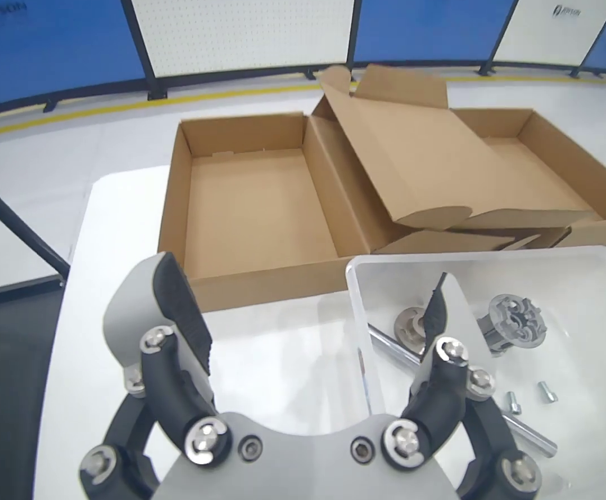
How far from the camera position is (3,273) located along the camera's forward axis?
1.048 meters

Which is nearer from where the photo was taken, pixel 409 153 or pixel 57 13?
pixel 409 153

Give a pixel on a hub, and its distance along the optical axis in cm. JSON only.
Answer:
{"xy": [515, 320], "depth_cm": 26.7}

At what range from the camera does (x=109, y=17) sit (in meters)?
1.381

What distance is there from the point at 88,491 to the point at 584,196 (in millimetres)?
712

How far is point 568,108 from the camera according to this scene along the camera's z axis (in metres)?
2.189

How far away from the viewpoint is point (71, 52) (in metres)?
1.443

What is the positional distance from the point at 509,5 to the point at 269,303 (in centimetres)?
283.2

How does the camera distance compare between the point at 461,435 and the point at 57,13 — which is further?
the point at 57,13

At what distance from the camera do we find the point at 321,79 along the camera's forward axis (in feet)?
1.423

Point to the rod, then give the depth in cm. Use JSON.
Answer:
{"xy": [528, 431], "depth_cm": 25.0}

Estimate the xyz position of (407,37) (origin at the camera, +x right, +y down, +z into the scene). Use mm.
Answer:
(731, -1493, 1902)

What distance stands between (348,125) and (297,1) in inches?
70.09

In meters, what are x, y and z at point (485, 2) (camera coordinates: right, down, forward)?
(1.276, -1.729, 1.814)

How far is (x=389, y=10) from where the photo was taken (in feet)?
5.696

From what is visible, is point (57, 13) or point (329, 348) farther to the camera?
point (57, 13)

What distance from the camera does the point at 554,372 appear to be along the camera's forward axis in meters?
0.293

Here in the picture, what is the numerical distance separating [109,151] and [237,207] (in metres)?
1.591

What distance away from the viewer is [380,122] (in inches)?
16.31
